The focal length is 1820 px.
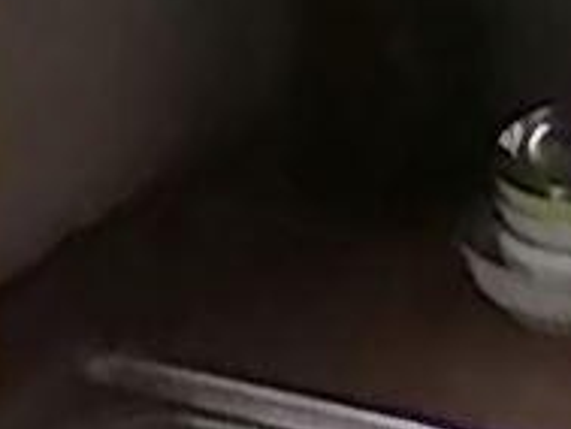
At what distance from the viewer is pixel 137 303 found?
1.312 m

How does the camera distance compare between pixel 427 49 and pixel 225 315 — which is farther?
pixel 225 315

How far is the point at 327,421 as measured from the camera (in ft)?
3.545

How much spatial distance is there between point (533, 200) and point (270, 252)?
230mm

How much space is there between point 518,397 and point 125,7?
0.374m

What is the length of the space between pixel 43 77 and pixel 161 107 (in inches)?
3.27

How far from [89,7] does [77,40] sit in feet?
0.084

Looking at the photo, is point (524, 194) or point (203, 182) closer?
point (524, 194)

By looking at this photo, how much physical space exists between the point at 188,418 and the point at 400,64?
26.6 cm

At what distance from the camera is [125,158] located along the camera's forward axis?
127.8cm

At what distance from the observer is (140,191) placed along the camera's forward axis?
128.3 cm

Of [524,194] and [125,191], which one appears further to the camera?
[125,191]

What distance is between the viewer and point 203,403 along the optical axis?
3.590 ft

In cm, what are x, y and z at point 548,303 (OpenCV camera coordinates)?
(16.6, 5.6, 114.9)

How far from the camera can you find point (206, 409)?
1094 millimetres

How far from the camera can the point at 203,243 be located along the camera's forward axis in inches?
50.88

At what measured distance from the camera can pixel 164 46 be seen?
1246 millimetres

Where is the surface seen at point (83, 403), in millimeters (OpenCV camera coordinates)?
(-120, 112, 1082)

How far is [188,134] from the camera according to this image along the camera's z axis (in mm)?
1260

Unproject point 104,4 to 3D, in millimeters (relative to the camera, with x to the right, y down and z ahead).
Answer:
(-122, -141, 1240)

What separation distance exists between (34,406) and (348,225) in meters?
0.268
